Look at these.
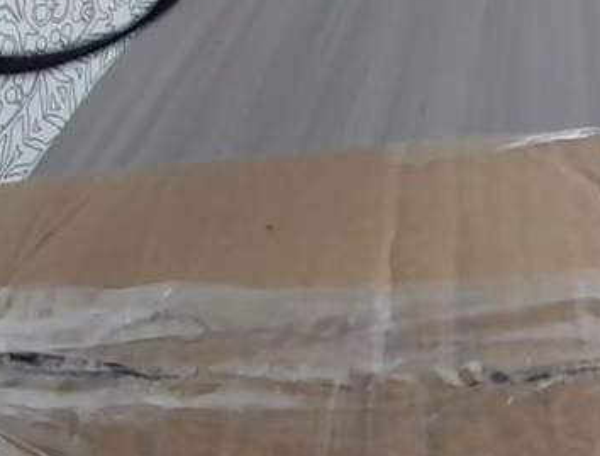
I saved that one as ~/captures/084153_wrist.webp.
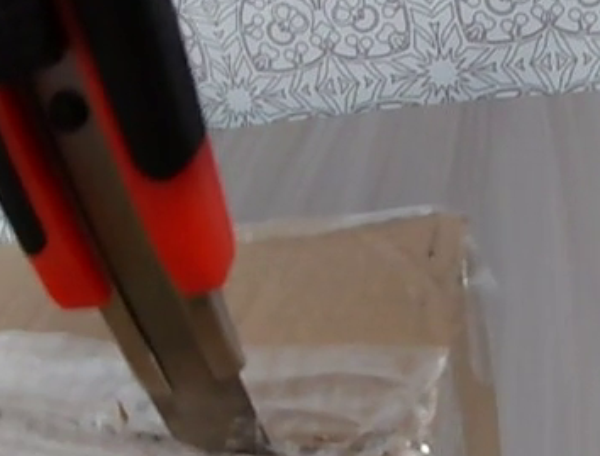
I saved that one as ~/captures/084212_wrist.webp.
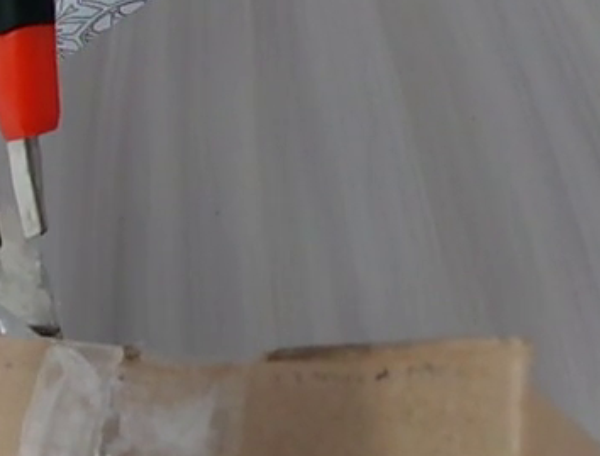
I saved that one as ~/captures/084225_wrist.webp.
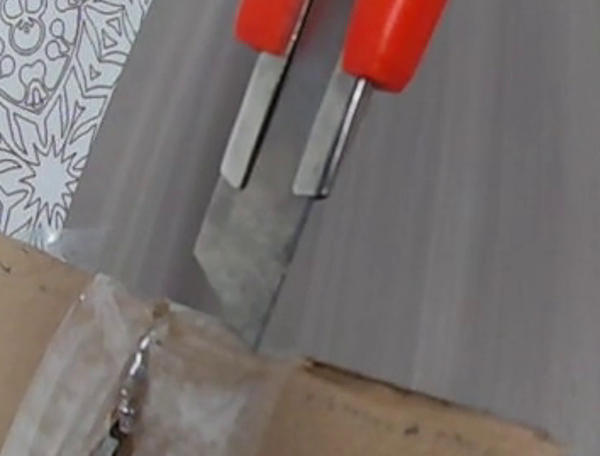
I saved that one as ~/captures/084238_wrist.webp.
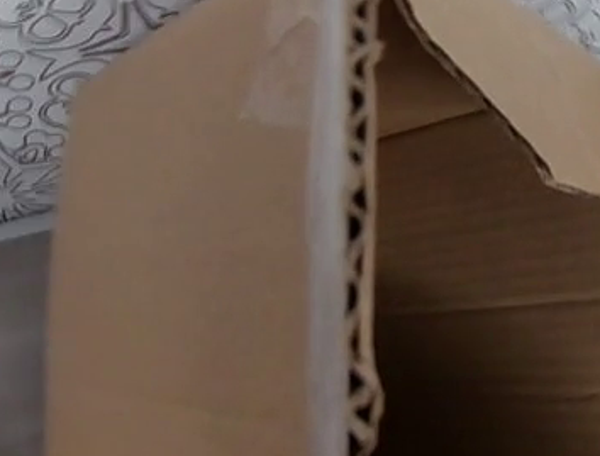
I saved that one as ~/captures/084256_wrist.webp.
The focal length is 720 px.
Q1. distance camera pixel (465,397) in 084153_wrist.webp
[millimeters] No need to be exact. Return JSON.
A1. {"value_mm": 125}

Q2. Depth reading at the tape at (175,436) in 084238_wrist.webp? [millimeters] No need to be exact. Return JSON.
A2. {"value_mm": 103}

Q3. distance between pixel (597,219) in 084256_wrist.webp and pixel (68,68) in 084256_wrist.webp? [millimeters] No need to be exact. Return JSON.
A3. {"value_mm": 248}

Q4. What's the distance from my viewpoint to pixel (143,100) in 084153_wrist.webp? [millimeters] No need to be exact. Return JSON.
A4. {"value_mm": 538}

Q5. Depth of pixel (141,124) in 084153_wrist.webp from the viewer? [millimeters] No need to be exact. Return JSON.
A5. {"value_mm": 515}

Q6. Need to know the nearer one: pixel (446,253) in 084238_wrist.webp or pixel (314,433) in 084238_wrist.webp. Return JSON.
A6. {"value": "pixel (314,433) in 084238_wrist.webp"}

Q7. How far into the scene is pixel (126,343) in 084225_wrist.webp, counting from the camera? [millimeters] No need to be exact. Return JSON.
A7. {"value_mm": 358}

